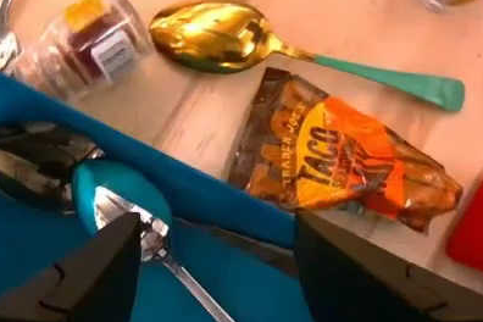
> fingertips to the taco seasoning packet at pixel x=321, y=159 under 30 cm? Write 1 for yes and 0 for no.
1
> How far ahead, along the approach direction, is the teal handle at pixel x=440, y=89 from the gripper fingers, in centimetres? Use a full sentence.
Counting only the direction the gripper points, the teal handle at pixel x=440, y=89 is ahead of the jaw tips by 14.3 cm.
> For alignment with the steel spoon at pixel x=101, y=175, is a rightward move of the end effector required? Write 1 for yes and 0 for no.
0
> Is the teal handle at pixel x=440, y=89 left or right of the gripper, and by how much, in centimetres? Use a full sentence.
Measured left/right from the fingertips, the teal handle at pixel x=440, y=89 sits 14.5 cm to the right.
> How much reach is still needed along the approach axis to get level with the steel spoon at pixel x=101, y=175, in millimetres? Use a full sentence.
Ignoring sideways offset, the steel spoon at pixel x=101, y=175 is ahead of the fingertips along the gripper's pointing direction by 58 mm.
